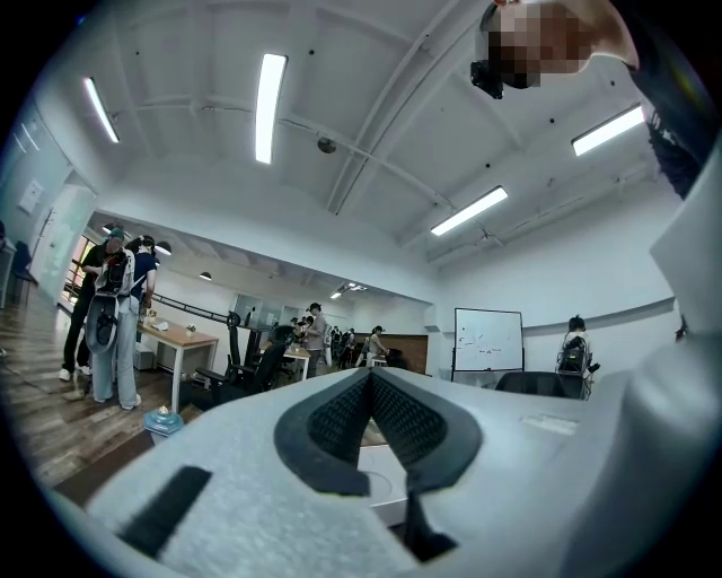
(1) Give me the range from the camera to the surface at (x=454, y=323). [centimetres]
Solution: 324.7 centimetres
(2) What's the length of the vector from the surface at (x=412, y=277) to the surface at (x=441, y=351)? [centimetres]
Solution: 172.9 centimetres
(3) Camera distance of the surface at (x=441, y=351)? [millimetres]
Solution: 3309 millimetres
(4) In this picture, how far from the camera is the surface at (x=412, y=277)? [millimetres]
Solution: 3596 millimetres
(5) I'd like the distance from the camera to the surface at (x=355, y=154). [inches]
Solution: 78.0 inches
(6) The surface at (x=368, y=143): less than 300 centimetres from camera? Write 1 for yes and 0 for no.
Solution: 1
